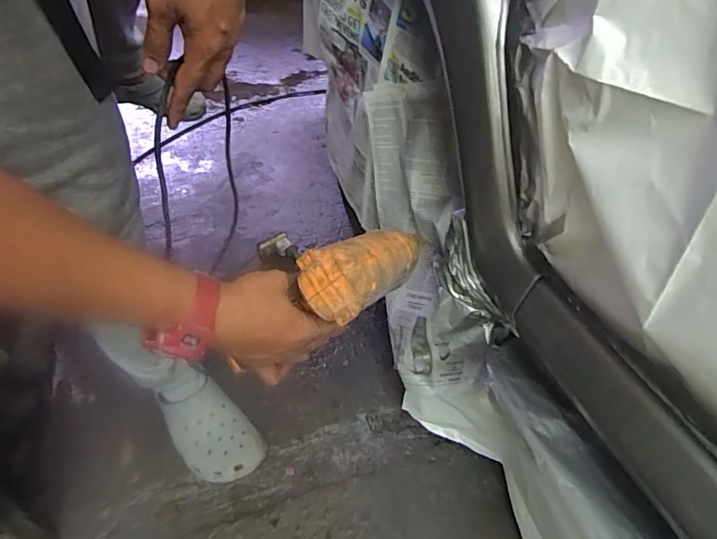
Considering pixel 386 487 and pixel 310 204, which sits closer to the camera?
pixel 386 487

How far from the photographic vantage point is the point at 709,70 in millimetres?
317

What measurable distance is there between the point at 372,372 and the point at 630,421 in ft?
1.78

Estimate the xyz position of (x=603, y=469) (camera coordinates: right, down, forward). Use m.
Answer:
(0.284, 0.232, 0.562)

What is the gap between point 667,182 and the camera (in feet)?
1.14

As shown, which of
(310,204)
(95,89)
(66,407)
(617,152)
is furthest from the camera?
(310,204)

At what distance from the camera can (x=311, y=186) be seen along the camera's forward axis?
1437mm

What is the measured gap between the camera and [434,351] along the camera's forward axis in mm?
789

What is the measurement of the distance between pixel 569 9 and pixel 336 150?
30.24 inches

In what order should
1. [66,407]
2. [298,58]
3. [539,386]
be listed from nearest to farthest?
[539,386] → [66,407] → [298,58]

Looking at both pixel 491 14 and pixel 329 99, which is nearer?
pixel 491 14

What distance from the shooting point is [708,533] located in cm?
41.0

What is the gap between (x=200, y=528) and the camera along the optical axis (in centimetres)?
75.6

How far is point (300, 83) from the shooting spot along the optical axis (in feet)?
6.56

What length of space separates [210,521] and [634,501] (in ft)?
1.97

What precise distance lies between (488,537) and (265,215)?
92.5 cm

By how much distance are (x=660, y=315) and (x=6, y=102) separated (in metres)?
0.56

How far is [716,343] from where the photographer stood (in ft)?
1.06

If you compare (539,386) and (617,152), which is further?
(539,386)

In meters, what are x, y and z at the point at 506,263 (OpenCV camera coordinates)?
(0.196, -0.008, 0.644)

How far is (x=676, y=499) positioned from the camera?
435 mm

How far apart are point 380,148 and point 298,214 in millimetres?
499

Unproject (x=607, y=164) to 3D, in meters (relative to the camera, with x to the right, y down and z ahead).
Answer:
(0.201, -0.085, 0.390)
